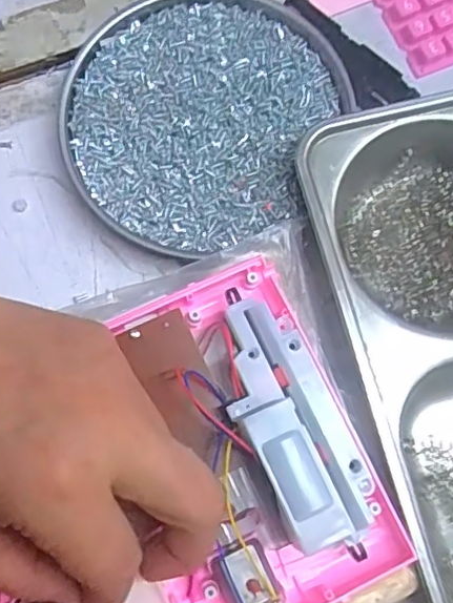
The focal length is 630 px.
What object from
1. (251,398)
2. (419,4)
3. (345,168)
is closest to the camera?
(251,398)

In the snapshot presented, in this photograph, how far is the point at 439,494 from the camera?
283 mm

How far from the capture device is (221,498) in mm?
204

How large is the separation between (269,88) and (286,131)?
0.025m

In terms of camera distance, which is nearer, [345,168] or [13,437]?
[13,437]

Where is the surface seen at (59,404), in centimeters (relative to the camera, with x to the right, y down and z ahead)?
(-4.8, 3.0, 18.1)

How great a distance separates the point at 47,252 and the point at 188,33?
129mm

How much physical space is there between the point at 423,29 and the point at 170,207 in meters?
0.164

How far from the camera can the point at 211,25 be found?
312 millimetres

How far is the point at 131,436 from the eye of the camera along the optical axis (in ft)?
0.624

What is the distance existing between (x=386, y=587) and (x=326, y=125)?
0.628 ft

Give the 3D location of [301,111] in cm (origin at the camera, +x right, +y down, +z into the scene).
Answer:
(3.6, -9.2, 30.5)

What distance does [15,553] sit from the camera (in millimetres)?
201

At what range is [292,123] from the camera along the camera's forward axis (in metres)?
0.304

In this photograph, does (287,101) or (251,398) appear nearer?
(251,398)

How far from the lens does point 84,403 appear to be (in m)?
0.186

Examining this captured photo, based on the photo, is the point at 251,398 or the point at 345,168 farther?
the point at 345,168

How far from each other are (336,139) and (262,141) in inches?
1.52

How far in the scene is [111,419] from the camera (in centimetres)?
18.8

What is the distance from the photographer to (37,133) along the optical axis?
31.4 cm

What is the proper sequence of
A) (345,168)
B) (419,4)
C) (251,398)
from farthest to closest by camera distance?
(419,4) → (345,168) → (251,398)

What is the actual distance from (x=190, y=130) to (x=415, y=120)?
4.13 inches

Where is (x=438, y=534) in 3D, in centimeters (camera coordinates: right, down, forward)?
(9.2, 10.1, 27.9)
